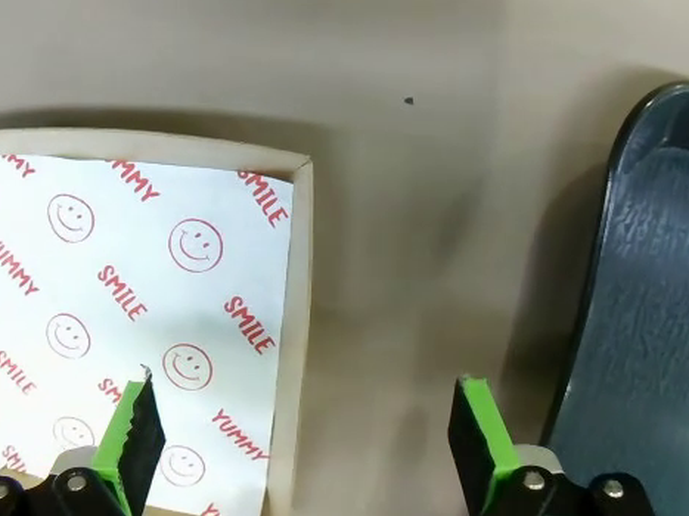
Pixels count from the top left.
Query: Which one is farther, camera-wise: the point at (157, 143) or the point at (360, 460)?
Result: point at (360, 460)
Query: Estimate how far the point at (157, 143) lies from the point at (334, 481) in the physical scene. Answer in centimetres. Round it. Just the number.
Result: 14
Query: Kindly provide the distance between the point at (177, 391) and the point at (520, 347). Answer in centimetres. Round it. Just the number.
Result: 12
